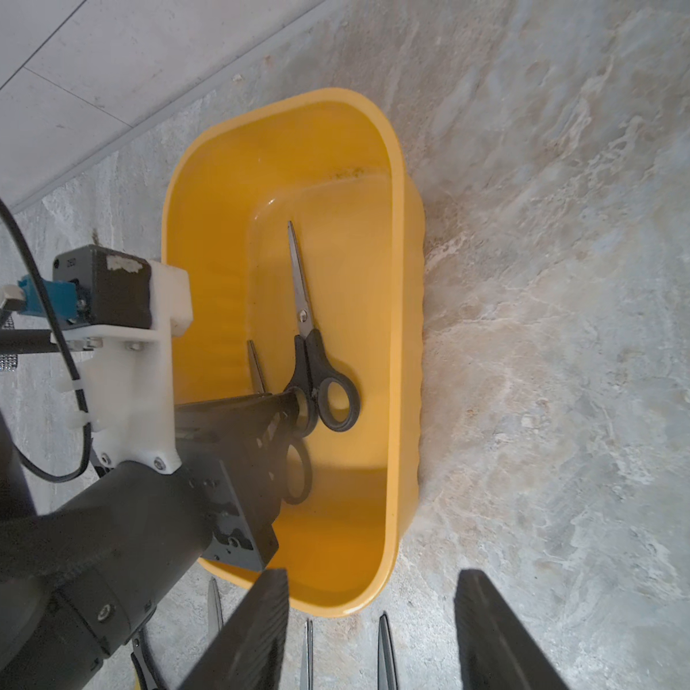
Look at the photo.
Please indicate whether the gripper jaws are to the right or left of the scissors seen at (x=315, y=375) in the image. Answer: right
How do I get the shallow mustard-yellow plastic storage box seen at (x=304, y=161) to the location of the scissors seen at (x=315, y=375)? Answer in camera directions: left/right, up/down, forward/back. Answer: right 5 mm, down 128 mm, forward 14 mm
